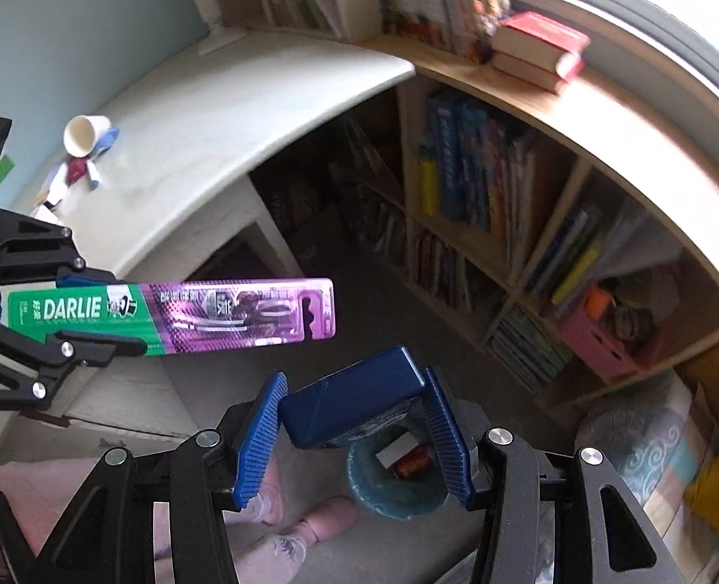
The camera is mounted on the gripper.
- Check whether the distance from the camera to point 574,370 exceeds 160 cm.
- Nope
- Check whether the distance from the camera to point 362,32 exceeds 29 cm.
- Yep
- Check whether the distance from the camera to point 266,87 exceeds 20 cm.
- Yep
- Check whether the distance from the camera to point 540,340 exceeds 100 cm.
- Nope
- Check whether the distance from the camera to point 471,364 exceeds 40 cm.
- Yep
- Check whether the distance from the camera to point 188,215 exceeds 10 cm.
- Yep
